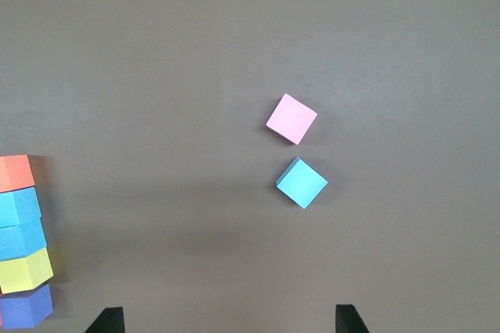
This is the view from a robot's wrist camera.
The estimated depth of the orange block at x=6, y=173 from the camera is 24.0 inches.
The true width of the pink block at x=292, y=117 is 2.4 inches.
